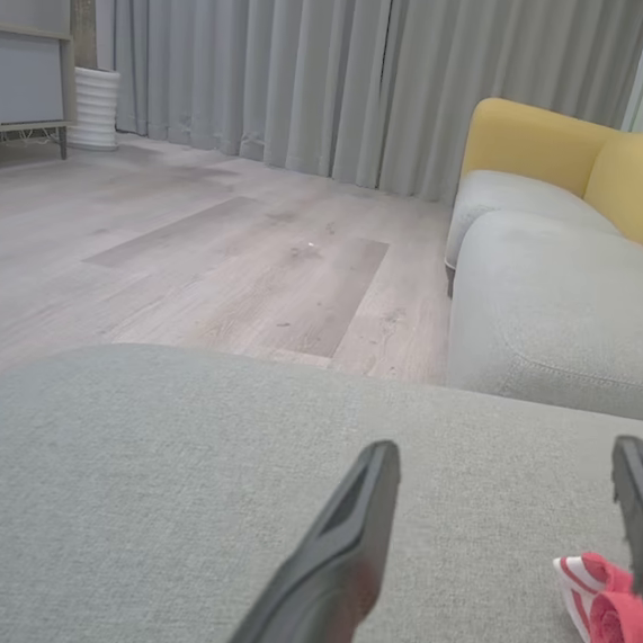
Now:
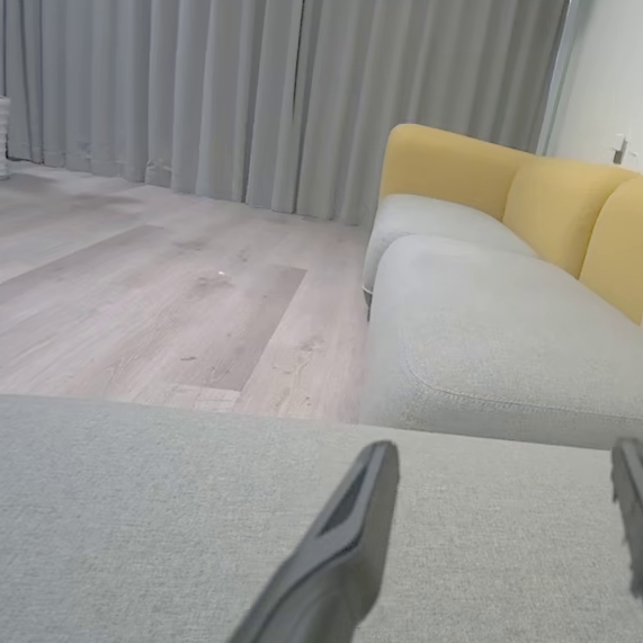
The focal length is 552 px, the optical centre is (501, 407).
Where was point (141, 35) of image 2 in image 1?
[240, 12]
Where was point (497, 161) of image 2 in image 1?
[581, 137]
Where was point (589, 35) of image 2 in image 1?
out of view
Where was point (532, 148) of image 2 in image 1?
[617, 123]
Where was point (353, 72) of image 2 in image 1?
[440, 47]
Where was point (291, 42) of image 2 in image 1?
[381, 17]
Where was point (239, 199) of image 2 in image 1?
[326, 174]
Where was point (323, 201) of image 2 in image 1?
[406, 176]
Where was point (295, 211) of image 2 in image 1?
[378, 186]
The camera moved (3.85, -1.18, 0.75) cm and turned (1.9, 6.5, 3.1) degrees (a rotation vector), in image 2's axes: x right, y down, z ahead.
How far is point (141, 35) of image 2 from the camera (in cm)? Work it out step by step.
Match in image 1: (240, 12)
Lens distortion: too large to triangulate
Estimated depth ≈ 298.5 cm
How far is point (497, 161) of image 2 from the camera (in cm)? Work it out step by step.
Match in image 1: (581, 137)
Lens distortion: small
Corrected for the turn = (581, 137) rotated by (-1.9, -6.5, -3.1) degrees = (503, 159)
Disparity in x = 503 − 497 = 6 px, too small to triangulate
Estimated depth ≈ 276.5 cm
